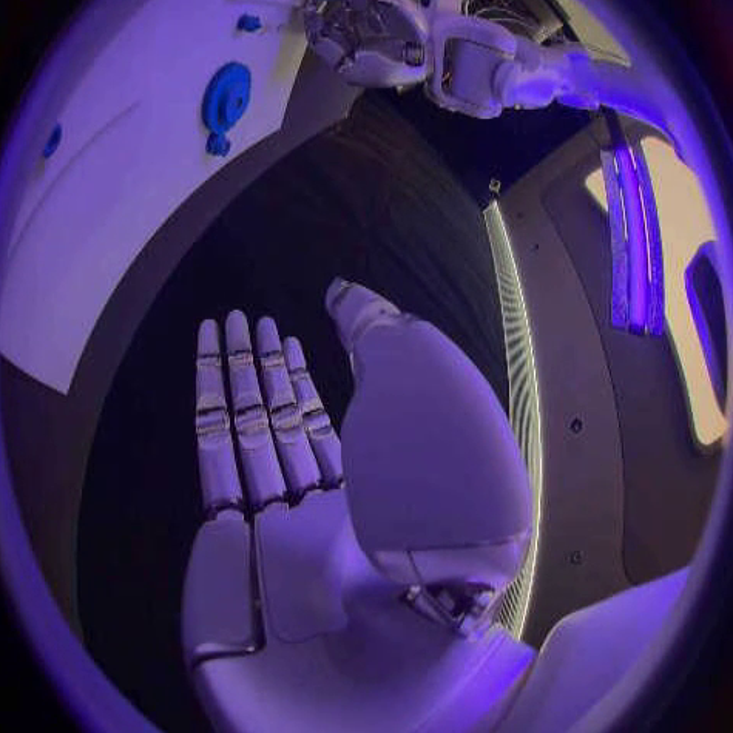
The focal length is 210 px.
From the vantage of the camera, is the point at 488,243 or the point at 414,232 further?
the point at 488,243

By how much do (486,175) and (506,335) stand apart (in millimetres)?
1786

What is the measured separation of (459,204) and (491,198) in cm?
97.2

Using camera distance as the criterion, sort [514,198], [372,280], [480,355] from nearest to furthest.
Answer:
1. [372,280]
2. [480,355]
3. [514,198]

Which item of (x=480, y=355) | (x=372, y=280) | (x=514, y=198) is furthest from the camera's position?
(x=514, y=198)

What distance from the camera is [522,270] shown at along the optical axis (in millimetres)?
1510

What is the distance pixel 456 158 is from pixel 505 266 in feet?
4.186

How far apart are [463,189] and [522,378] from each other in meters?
1.829

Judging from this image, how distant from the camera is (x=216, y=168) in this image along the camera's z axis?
0.557ft

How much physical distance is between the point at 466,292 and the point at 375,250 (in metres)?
0.729

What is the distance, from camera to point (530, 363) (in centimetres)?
124.7

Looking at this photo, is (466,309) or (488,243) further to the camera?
(488,243)

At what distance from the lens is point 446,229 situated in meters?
1.342

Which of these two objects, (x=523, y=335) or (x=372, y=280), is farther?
(x=523, y=335)

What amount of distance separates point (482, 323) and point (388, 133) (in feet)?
4.767

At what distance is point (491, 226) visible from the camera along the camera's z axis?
195.1 centimetres

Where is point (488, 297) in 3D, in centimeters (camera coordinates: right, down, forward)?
(96.8, -43.8, 145.4)

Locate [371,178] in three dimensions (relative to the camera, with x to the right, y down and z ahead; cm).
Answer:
(3.2, -87.1, 101.5)

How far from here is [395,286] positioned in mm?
913

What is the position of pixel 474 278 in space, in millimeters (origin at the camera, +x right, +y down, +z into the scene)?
(815, -528, 1395)

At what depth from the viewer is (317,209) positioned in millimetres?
770

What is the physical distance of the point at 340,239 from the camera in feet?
2.626

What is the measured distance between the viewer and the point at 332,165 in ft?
2.885
